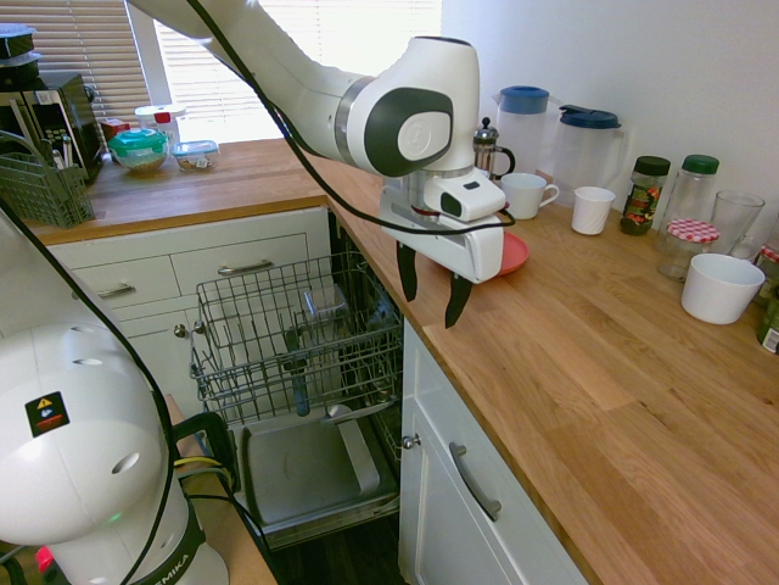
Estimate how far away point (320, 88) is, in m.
0.506
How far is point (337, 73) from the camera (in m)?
0.515
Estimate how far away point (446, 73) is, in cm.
48.7
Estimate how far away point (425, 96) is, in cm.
46.3
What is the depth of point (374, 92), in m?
0.457
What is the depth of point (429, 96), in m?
0.466
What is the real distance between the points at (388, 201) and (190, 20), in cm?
36.9
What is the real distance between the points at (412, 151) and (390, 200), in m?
0.189
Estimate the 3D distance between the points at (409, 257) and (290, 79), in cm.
28.7
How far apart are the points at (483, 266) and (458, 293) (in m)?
0.073
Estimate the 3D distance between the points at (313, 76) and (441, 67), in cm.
13.6
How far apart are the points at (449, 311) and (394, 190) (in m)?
0.178
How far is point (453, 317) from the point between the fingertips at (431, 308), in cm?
5.2
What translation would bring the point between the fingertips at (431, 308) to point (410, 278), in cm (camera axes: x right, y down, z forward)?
-3.0, -4.5, 0.5
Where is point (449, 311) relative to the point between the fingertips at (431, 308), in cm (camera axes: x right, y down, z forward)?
2.0, 0.2, -5.1
